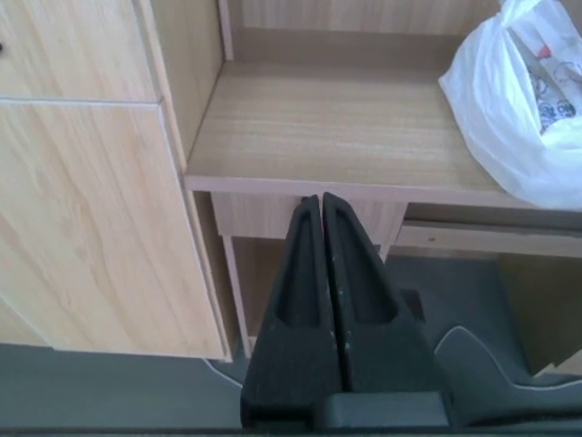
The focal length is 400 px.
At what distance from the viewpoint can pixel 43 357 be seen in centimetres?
97.8

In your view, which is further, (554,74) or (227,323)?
(227,323)

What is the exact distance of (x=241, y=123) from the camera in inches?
23.89

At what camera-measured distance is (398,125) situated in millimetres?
616

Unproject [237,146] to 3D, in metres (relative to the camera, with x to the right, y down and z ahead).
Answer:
(-0.076, -0.100, 0.571)

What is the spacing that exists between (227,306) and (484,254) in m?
0.820

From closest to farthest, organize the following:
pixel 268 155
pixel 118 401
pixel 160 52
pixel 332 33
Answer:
1. pixel 160 52
2. pixel 268 155
3. pixel 332 33
4. pixel 118 401

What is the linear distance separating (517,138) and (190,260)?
488mm

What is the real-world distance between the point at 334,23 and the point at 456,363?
0.860 meters

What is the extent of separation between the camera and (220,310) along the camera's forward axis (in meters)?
0.788

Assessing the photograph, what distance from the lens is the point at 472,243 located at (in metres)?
0.621

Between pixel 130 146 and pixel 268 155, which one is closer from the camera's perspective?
pixel 130 146

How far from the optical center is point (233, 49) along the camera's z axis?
71.8 centimetres

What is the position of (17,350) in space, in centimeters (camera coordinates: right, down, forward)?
(-68.3, 32.9, 98.7)

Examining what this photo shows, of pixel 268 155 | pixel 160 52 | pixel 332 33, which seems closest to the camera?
pixel 160 52

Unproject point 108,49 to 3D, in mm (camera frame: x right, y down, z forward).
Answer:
(-185, -171, 409)

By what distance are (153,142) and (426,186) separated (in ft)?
1.146

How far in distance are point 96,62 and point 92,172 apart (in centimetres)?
16.0

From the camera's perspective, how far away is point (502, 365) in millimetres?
1047

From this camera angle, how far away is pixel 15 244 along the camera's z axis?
0.641m

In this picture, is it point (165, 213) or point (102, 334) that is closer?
point (165, 213)

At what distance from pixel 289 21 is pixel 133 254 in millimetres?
525

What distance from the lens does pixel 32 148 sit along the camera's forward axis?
501mm
